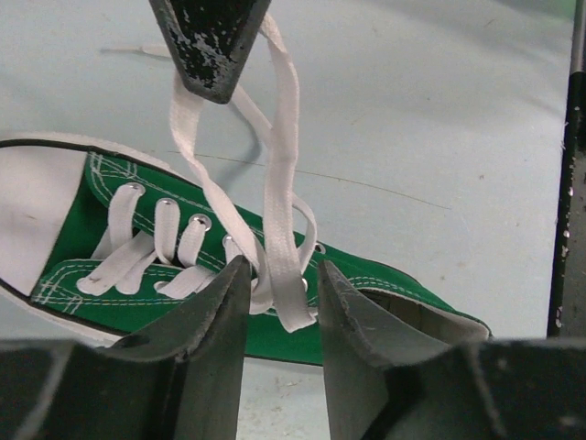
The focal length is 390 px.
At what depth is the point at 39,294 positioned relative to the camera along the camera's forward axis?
17.4 centimetres

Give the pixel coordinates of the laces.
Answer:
(282, 183)

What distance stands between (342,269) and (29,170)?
0.15 meters

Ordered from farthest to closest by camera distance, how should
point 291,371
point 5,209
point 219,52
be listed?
point 291,371, point 5,209, point 219,52

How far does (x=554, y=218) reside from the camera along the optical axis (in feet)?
0.98

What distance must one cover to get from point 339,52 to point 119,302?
204 millimetres

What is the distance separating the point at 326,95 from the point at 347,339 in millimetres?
200

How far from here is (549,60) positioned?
311 mm

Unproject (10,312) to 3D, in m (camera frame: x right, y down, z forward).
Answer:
(-0.146, 0.048, 0.199)

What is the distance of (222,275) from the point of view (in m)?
0.12

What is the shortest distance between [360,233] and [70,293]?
0.549 ft

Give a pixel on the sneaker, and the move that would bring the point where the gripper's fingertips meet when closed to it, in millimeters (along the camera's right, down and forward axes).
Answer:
(83,211), offset (-88, -22, 23)

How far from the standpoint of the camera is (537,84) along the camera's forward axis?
306 mm

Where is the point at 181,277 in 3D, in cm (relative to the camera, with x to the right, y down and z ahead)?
(-4.7, 2.4, 16.5)

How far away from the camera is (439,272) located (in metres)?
0.27

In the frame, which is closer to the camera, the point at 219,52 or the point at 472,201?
the point at 219,52

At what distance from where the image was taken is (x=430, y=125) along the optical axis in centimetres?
27.7

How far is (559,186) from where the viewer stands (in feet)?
0.99

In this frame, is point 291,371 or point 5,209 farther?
point 291,371
